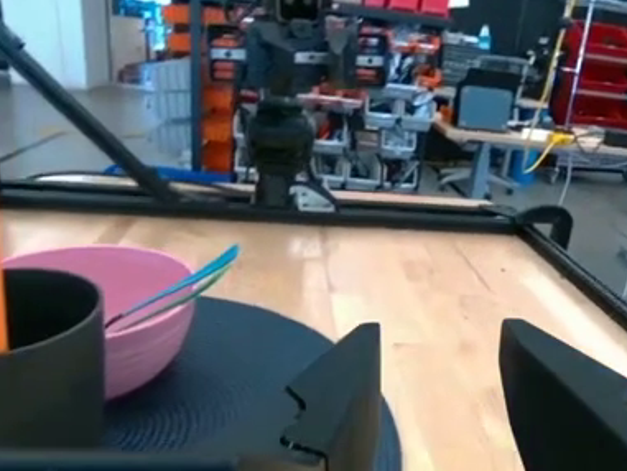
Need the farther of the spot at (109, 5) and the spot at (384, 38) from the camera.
the spot at (109, 5)
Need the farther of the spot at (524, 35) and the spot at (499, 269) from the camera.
the spot at (524, 35)
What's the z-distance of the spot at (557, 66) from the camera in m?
4.47 m
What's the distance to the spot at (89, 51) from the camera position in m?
4.89 m
